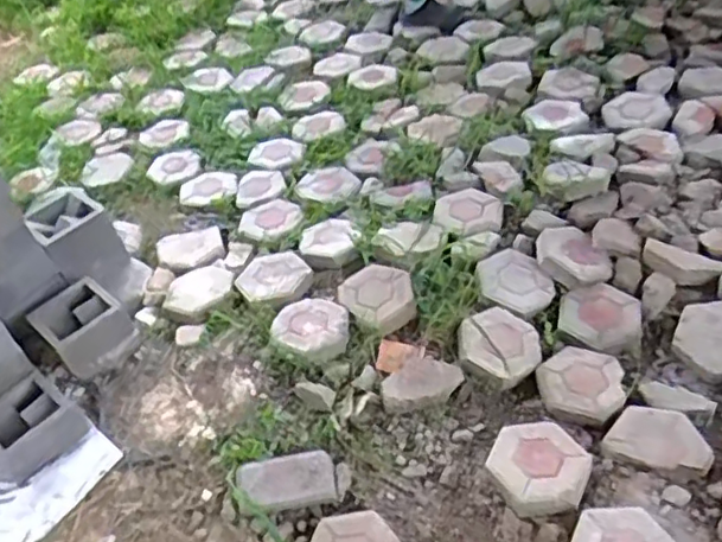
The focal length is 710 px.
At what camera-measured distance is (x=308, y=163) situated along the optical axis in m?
2.356

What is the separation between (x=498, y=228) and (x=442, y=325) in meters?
0.423

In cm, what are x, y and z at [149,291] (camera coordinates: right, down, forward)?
(-60.9, 5.8, 203.5)

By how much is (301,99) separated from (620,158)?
116.3 cm

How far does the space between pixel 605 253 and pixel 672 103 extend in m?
0.876

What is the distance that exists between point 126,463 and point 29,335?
1.531 ft

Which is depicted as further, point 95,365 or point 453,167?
point 453,167

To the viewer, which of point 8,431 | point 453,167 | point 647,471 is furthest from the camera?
point 453,167

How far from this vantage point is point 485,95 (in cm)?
263.1

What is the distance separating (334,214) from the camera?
2128 millimetres

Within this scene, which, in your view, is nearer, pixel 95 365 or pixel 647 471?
pixel 647 471

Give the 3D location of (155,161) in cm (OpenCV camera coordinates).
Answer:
(-72.2, -38.4, 248.3)

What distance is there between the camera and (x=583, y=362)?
5.747 feet

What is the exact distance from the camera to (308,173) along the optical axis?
91.21 inches

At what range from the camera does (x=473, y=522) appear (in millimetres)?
1511

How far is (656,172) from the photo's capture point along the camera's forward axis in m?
2.245

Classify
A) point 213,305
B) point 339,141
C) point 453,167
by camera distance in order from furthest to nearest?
point 339,141 > point 453,167 > point 213,305

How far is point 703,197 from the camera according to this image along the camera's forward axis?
216.0cm

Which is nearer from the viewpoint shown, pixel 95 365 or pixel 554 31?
pixel 95 365

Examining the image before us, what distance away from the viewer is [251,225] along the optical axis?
2133mm

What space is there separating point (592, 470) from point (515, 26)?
185.4 centimetres

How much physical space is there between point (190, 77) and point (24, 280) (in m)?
1.212

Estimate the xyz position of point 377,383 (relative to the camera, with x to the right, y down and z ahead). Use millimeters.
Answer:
(40, 275, 1726)
